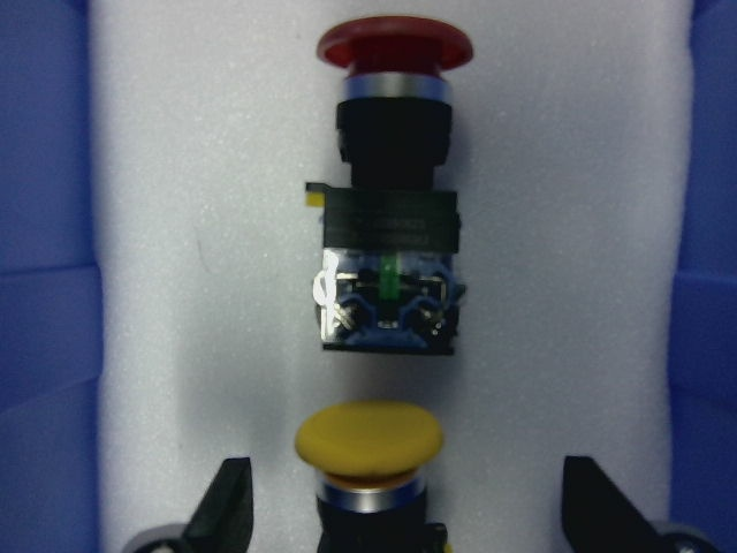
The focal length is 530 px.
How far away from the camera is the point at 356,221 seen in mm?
125

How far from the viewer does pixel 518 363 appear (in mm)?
159

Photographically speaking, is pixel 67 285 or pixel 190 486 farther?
pixel 190 486

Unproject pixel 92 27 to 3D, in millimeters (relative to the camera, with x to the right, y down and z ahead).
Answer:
(-81, -73, 154)

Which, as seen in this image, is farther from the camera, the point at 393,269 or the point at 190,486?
the point at 190,486

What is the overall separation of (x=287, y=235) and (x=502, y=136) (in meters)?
0.07

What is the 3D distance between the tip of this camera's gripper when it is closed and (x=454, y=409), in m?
0.02

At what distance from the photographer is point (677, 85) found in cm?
15.1

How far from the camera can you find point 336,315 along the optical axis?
5.08 inches

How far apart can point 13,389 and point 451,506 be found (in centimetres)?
12.2

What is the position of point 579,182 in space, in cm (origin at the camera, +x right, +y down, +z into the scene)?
(6.0, -2.8, 15.5)

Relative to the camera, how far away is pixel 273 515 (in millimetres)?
163

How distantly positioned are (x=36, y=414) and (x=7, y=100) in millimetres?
76

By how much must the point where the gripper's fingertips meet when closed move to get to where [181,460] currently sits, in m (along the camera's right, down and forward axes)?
(-0.070, -0.002, 0.002)

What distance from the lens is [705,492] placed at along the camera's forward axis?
0.14 m

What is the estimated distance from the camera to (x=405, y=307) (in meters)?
0.13

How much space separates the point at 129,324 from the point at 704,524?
17.1 cm

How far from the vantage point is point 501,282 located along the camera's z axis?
0.517 ft

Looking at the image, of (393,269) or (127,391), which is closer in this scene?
(393,269)

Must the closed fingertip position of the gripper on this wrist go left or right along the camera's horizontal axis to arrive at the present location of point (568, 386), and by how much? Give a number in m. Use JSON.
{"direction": "right", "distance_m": 0.046}

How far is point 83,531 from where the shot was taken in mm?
155

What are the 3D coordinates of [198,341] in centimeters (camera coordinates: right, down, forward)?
(-5.2, 1.9, 16.0)

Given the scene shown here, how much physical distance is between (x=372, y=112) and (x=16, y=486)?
0.402 ft

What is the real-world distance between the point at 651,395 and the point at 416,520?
7.9 cm

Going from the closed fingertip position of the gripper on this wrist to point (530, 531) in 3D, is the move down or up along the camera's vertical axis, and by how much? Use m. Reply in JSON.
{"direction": "down", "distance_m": 0.020}
